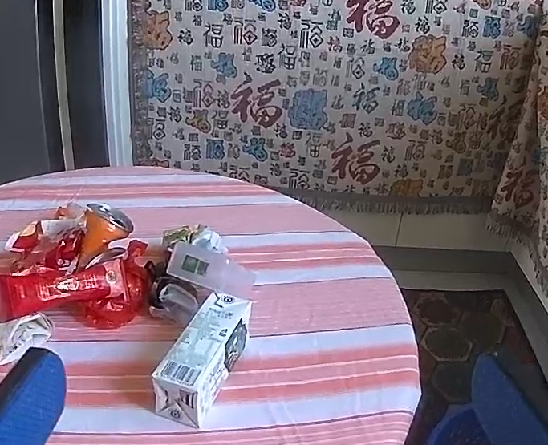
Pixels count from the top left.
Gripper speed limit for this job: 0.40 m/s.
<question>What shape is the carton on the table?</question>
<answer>A long rectangular box</answer>
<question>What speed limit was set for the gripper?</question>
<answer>0.40 m/s</answer>
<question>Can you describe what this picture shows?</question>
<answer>A table with a striped cloth holds a pile of empty-looking packaging and a carton, in front of a hanging fabric covered in Chinese characters, with blue gripper tips at the lower corners.</answer>
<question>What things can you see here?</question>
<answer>A carton, an orange can, red wrappers, a clear plastic container and other crumpled items on a striped tablecloth, with a patterned cloth hanging behind.</answer>
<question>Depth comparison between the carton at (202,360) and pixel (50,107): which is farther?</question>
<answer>Pixel (50,107)</answer>
